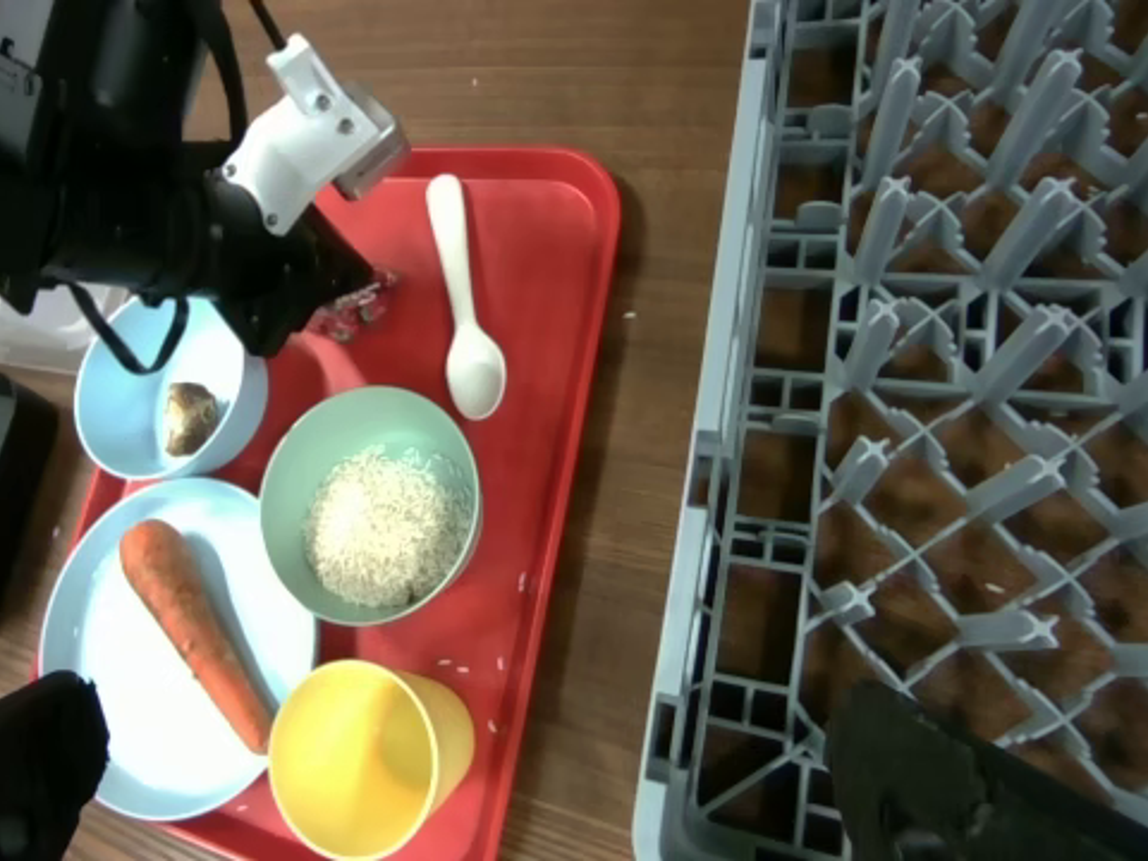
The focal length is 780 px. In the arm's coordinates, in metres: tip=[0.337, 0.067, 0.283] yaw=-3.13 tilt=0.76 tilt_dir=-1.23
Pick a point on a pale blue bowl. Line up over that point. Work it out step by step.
Pale blue bowl: pixel (120, 398)
Going straight down, the gripper lands at: (647, 673)
Gap right in the picture ≈ -0.293 m
Gap up in the picture ≈ 0.151 m
Picture right, in the arm's axes = (cos(yaw), sin(yaw)) = (cos(-3.13), sin(-3.13)) = (-1.000, -0.012)
Picture up, in the arm's axes = (-sin(yaw), cos(yaw)) = (0.012, -1.000)
Move = gap right * picture right + gap up * picture up = -0.293 * (-1.000, -0.012) + 0.151 * (0.012, -1.000) = (0.295, -0.147) m
Goal = tip + move = (0.337, 0.067) + (0.295, -0.147) = (0.632, -0.080) m
Length of the move = sqrt(0.295^2 + (-0.147)^2) = 0.330 m
Lined up before moving (within 0.02 m)? 0.330 >= 0.02, so no
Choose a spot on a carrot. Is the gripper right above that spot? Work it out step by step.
Carrot: pixel (151, 548)
Going straight down, the gripper lands at: (647, 673)
Gap right in the picture ≈ -0.260 m
Gap up in the picture ≈ 0.062 m
Picture right, in the arm's axes = (cos(yaw), sin(yaw)) = (cos(-3.13), sin(-3.13)) = (-1.000, -0.012)
Picture up, in the arm's axes = (-sin(yaw), cos(yaw)) = (0.012, -1.000)
Move = gap right * picture right + gap up * picture up = -0.260 * (-1.000, -0.012) + 0.062 * (0.012, -1.000) = (0.261, -0.059) m
Goal = tip + move = (0.337, 0.067) + (0.261, -0.059) = (0.598, 0.008) m
Length of the move = sqrt(0.261^2 + (-0.059)^2) = 0.268 m
Lined up (within 0.02 m)? 0.268 >= 0.02, so no
